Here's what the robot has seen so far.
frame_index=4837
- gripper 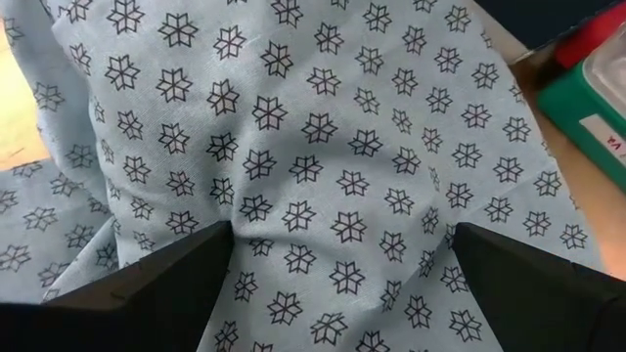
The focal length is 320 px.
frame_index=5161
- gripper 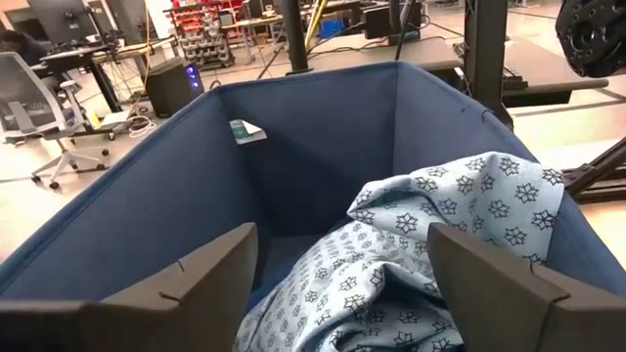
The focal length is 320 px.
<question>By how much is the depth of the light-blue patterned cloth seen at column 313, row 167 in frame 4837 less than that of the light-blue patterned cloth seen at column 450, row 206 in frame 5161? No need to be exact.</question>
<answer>4 cm.</answer>
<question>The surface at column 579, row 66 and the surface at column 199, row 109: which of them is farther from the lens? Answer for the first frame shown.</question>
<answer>The surface at column 579, row 66.</answer>
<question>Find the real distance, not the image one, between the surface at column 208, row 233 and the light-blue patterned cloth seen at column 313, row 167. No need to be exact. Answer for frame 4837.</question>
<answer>Approx. 4 cm.</answer>
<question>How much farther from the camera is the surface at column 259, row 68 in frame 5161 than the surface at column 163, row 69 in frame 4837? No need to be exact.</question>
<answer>467 cm.</answer>
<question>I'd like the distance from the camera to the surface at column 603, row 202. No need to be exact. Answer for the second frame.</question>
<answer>Approx. 49 cm.</answer>
